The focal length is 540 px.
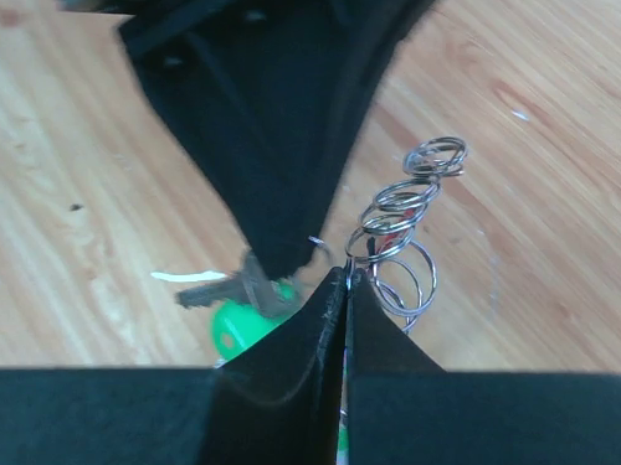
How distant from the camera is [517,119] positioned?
0.354 m

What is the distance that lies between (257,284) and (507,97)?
26.6cm

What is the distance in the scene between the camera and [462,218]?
1.011ft

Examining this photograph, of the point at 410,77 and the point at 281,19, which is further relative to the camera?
the point at 410,77

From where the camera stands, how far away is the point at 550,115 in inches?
14.19

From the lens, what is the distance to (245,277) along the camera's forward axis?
18.5 cm

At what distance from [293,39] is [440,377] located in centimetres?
12.1

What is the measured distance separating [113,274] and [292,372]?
0.687 ft

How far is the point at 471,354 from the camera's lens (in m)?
0.268

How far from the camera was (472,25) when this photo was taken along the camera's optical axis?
0.399m

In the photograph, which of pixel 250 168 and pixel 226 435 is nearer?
pixel 226 435

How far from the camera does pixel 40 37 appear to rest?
338 mm

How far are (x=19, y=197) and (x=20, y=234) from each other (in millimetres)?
22

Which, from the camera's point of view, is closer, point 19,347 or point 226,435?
point 226,435

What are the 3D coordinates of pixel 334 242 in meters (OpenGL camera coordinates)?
(0.014, -0.005, -0.291)

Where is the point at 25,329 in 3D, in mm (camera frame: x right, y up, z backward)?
(-125, -43, -252)

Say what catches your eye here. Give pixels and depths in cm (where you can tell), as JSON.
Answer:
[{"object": "green-headed key", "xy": [245, 311], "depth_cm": 19.3}, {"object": "keyring", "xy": [399, 228]}]

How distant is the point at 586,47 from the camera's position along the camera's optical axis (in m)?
0.404
